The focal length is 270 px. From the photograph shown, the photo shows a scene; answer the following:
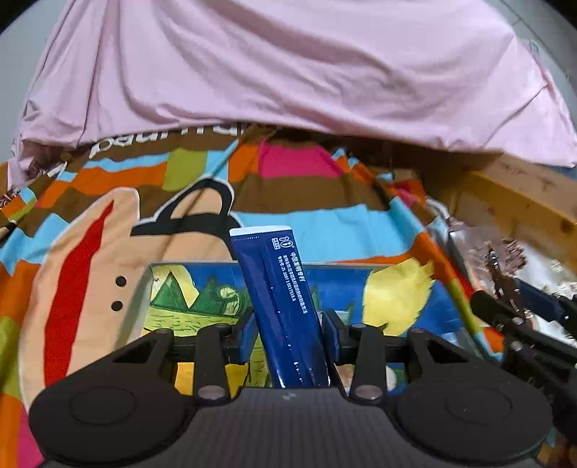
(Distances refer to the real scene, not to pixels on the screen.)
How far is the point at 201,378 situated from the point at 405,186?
0.552m

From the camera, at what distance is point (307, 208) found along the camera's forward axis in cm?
39.5

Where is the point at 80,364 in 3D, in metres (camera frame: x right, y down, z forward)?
(-0.204, 0.113, 0.182)

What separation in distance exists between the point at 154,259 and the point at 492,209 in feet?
2.112

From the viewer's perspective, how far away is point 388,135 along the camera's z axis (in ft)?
1.544

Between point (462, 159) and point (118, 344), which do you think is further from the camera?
point (462, 159)

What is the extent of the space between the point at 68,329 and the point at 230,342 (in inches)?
9.38

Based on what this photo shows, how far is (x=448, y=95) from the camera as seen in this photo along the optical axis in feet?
1.376

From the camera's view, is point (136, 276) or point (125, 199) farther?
point (125, 199)

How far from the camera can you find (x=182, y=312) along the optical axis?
276 mm

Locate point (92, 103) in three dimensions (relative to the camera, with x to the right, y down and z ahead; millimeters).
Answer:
(-501, -373, 465)

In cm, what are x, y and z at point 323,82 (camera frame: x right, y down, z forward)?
(6.6, -32.4, 44.2)

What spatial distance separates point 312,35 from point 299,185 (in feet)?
1.068

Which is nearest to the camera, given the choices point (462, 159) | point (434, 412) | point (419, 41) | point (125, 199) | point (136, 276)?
point (434, 412)

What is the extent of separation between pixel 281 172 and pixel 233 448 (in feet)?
1.342

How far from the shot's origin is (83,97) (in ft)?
1.455

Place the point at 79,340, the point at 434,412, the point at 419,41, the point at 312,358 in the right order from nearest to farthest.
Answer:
the point at 434,412
the point at 312,358
the point at 79,340
the point at 419,41

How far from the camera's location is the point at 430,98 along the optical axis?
42.7 centimetres

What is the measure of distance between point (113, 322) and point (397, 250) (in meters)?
0.389

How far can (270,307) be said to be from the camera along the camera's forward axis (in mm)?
137

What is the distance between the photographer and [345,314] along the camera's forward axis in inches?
11.90

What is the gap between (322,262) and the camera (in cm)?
35.3

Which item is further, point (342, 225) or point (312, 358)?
point (342, 225)
